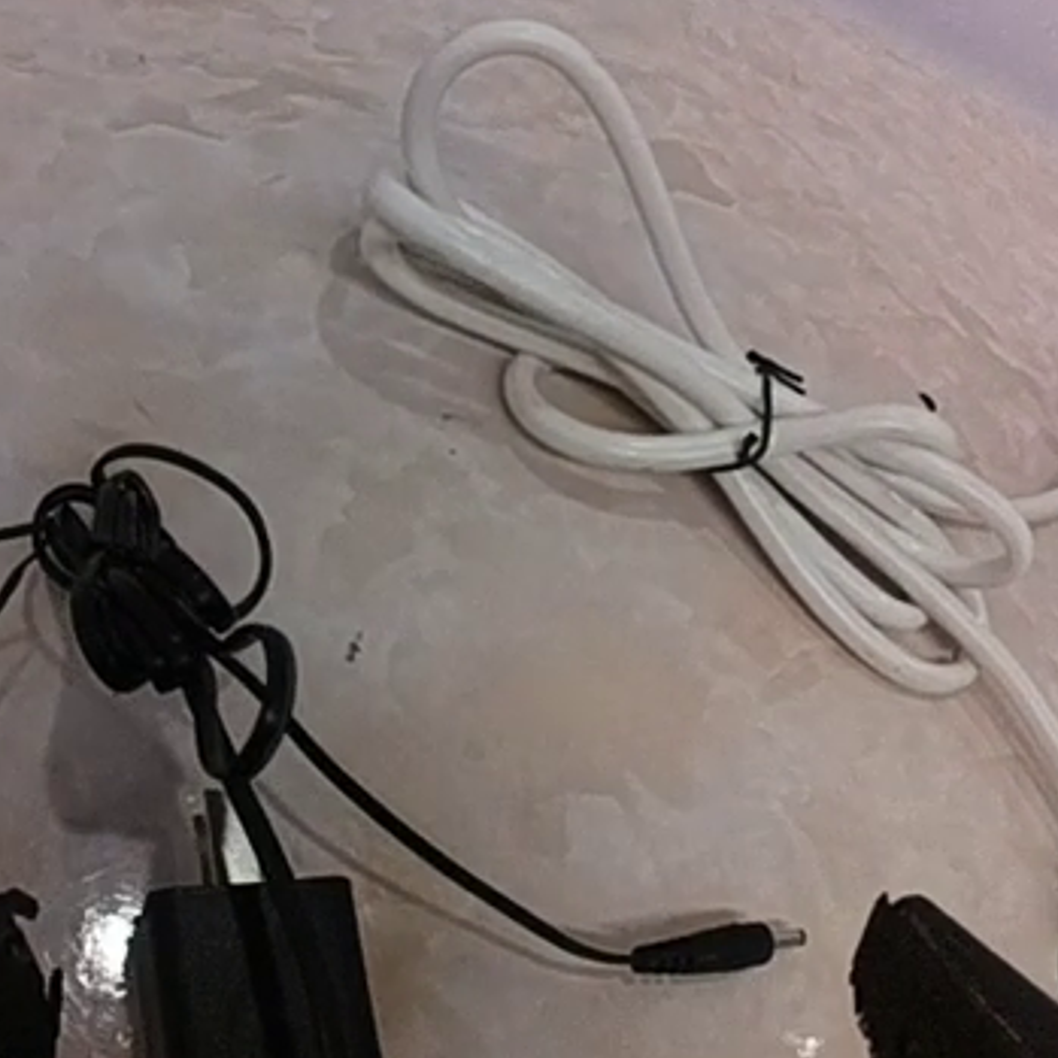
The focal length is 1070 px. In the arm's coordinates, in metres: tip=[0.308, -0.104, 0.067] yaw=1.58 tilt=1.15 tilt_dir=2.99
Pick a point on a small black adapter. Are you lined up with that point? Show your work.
Small black adapter: pixel (250, 980)
Going straight down, the gripper lands at: (366, 1013)
Offset right in the picture ≈ -0.014 m
Offset up in the picture ≈ 0.003 m
Picture right, in the arm's axes = (cos(yaw), sin(yaw)) = (cos(1.58), sin(1.58)) = (-0.009, 1.000)
Picture up, in the arm's axes = (-sin(yaw), cos(yaw)) = (-1.000, -0.009)
Move = offset right × picture right + offset up × picture up = -0.014 × (-0.009, 1.000) + 0.003 × (-1.000, -0.009) = (-0.003, -0.014) m
Goal = tip + move = (0.308, -0.104) + (-0.003, -0.014) = (0.305, -0.118) m
Distance to move = √((-0.003)² + (-0.014)²) = 0.014 m
Lined up (within 0.02 m)? 0.014 < 0.02, so yes
